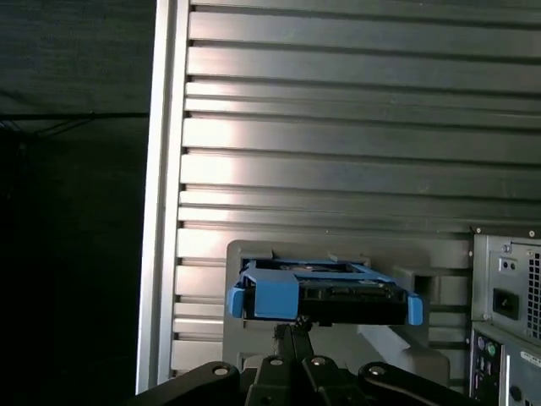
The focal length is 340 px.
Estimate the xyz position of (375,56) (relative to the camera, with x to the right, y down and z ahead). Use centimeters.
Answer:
(11.6, -16.5, 36.5)

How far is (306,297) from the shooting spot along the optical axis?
204mm

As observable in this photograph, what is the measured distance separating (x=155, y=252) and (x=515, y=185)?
0.40 m

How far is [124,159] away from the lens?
1.14 metres

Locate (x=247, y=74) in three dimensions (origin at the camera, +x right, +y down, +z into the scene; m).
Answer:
(-0.025, -0.143, 0.362)

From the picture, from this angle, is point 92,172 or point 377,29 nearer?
point 377,29

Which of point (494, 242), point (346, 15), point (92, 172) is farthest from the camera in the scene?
point (92, 172)

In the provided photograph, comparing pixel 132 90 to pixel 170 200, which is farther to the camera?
pixel 132 90

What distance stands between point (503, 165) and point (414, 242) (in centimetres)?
13.2

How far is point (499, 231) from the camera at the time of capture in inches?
12.34

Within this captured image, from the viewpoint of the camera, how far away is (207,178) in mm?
359

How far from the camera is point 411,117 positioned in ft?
1.19

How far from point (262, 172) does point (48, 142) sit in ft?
3.61

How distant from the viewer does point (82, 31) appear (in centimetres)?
115.5

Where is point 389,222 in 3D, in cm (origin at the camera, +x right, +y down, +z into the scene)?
(12.8, 1.7, 36.1)

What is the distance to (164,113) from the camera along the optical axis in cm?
36.0

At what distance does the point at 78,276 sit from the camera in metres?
1.13

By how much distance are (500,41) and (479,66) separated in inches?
1.44

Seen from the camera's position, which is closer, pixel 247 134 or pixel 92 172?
pixel 247 134

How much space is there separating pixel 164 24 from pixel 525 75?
1.319 ft

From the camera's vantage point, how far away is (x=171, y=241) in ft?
1.16

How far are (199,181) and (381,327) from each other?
0.23 metres

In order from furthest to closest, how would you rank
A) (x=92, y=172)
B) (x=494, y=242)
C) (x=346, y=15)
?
(x=92, y=172) → (x=346, y=15) → (x=494, y=242)
